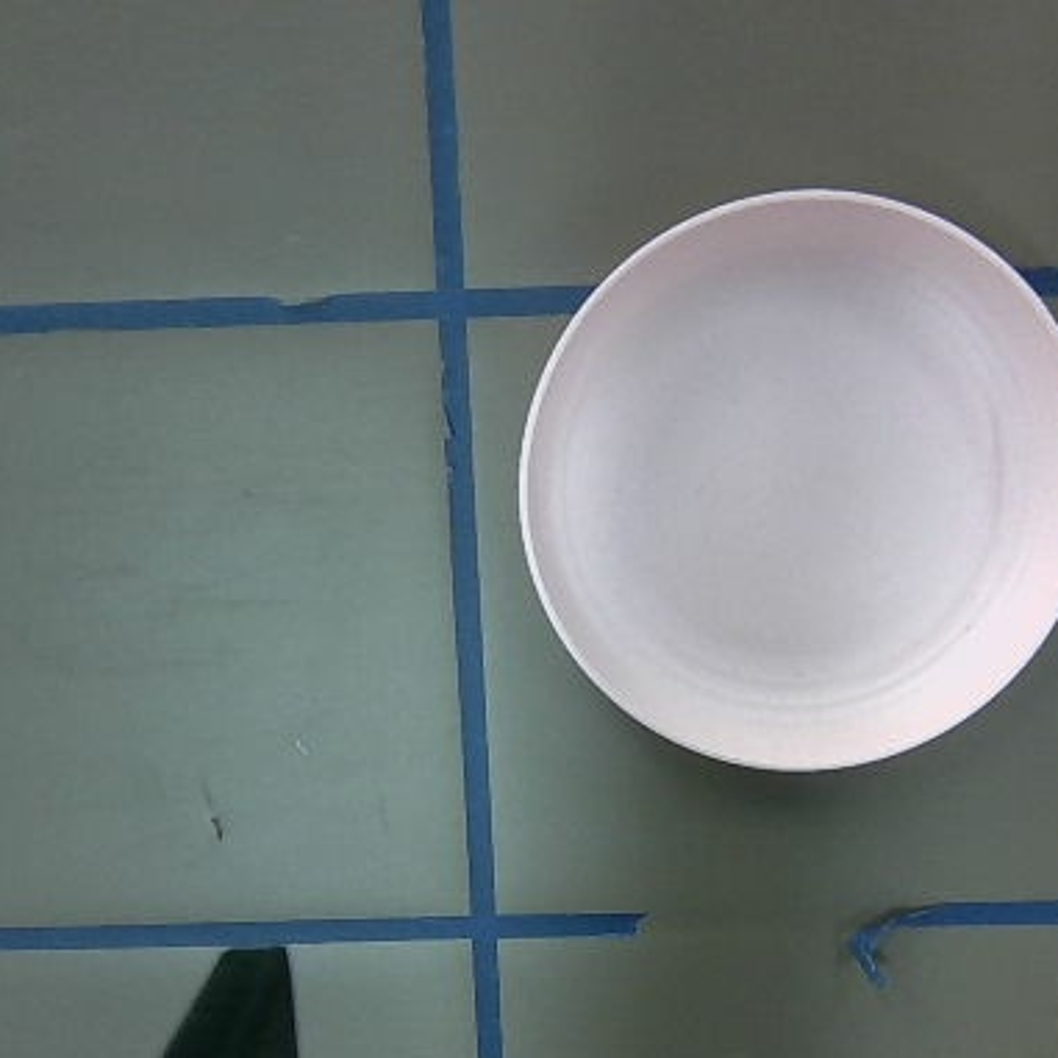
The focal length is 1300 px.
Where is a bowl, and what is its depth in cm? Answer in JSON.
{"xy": [809, 473], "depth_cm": 46.4}
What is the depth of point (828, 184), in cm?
44.6
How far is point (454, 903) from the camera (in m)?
0.509
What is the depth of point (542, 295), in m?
0.456
